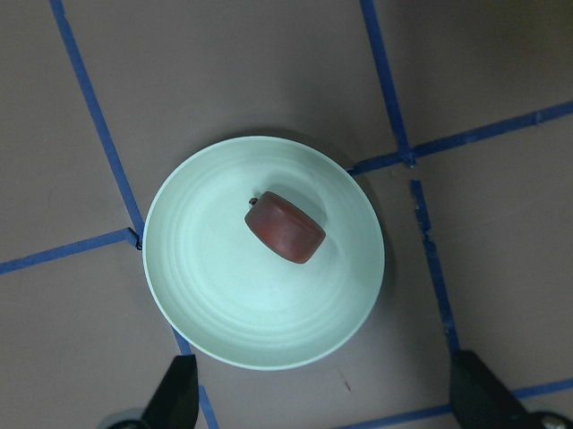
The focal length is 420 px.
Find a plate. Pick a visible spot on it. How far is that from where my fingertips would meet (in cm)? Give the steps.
Where the fingertips would meet: pixel (321, 364), depth ~ 16.0 cm
Plate: pixel (253, 308), depth ~ 37.6 cm
Forward = object depth - fingertip depth = 37.6 - 16.0 = 21.6 cm
Right of the fingertips ~ -4.4 cm
Down from the fingertips ~ 2.7 cm
Distance = sqrt(forward**2 + right**2 + down**2) = sqrt(21.6**2 + (-4.4)**2 + 2.7**2) = 22.2 cm
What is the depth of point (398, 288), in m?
0.369
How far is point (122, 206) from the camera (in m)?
0.370
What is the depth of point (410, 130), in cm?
33.9
